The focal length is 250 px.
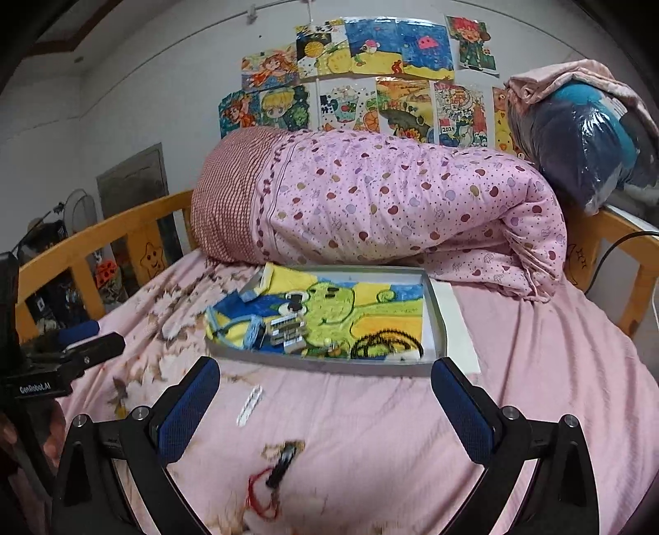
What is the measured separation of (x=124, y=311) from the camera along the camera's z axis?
404 mm

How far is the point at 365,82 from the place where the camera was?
0.86 m

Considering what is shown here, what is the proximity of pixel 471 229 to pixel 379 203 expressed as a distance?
0.21m

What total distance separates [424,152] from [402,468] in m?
0.58

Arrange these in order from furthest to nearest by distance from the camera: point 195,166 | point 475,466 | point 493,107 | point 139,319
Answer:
point 195,166, point 493,107, point 139,319, point 475,466

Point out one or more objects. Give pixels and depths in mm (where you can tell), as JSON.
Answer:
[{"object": "grey tray", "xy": [337, 366], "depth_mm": 306}, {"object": "black bead necklace", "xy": [387, 340]}, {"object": "silver clasp", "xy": [288, 329], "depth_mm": 355}, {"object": "blue watch", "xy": [251, 332], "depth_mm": 344}, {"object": "white hair clip", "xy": [249, 404], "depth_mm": 277}]

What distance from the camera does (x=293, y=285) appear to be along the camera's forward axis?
1.711 ft

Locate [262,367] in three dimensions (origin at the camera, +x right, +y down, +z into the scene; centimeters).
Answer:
(-8.8, 11.4, 33.6)

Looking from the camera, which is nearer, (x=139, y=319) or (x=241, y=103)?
(x=139, y=319)

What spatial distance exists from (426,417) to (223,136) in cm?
142.0

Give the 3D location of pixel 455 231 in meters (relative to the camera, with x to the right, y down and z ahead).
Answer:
(0.244, -0.102, 0.422)

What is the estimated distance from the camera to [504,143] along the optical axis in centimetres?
85.0

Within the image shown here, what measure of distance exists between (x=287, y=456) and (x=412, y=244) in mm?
393

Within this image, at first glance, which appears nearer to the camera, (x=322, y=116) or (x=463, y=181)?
(x=463, y=181)

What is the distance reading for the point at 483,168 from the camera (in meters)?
0.36

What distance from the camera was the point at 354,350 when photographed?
350mm

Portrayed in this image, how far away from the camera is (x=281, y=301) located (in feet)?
1.58

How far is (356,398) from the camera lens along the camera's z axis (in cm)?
27.9
